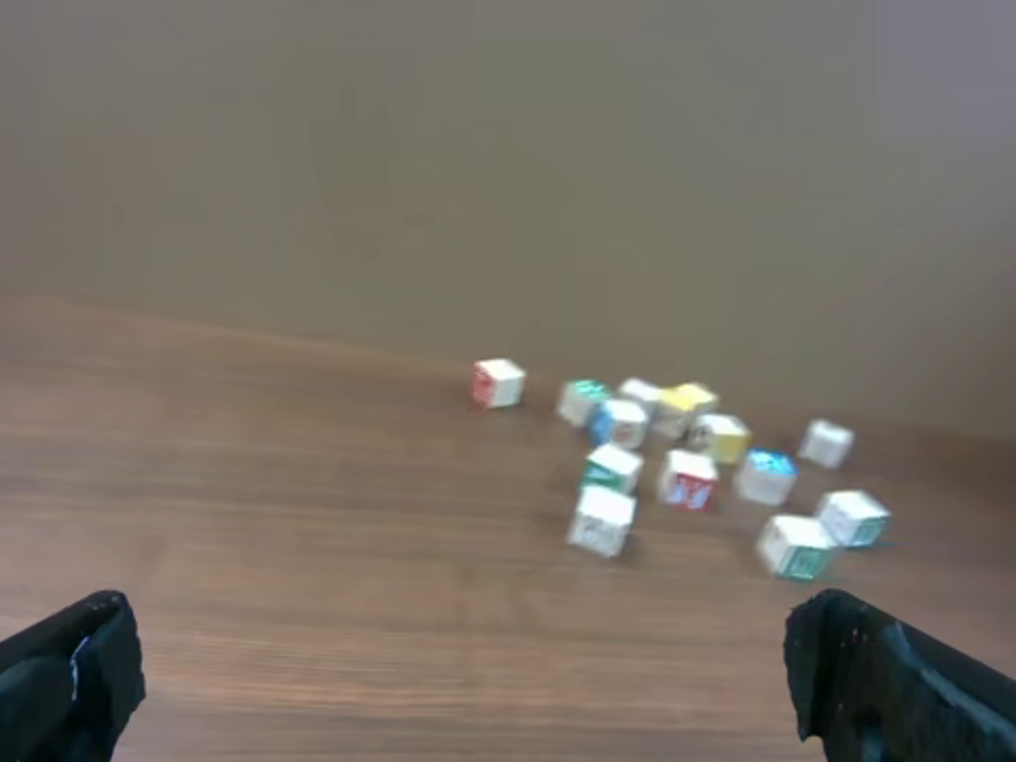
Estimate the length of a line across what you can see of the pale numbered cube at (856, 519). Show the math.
True span ~ 4.8 cm
Endpoints: (830, 493), (878, 541)
Span in pixels = sqrt((878 - 830)**2 + (541 - 493)**2) = 68 px
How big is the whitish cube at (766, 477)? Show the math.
True span ~ 4.0 cm
Endpoints: (756, 500), (777, 454)
Span in pixels = sqrt((777 - 756)**2 + (500 - 454)**2) = 51 px
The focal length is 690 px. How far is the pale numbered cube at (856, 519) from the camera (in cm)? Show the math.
Distance from the camera = focal length * true span / span in pixels = 690 * 4.8 / 68 = 48.7 cm
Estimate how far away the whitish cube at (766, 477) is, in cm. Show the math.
Distance from the camera = focal length * true span / span in pixels = 690 * 4.0 / 51 = 54.1 cm
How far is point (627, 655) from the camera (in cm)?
36.5
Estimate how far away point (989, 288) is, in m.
0.685
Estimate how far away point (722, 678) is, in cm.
36.3
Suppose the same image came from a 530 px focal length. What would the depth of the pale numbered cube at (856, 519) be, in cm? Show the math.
Distance from the camera = focal length * true span / span in pixels = 530 * 4.8 / 68 = 37.4 cm
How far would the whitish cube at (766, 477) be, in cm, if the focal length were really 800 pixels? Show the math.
Distance from the camera = focal length * true span / span in pixels = 800 * 4.0 / 51 = 62.7 cm
